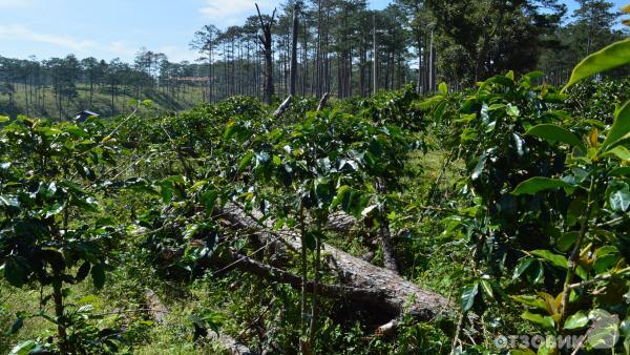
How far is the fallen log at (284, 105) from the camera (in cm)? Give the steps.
Opposite edges: (292, 95), (273, 118)
True size: about 42.0 cm
Size in the image = sqrt((292 - 273)^2 + (118 - 95)^2) = 30 px
Focal length: about 450 px
Depth = focal length * true size / size in the image = 450 * 42.0 / 30 = 630.0 cm
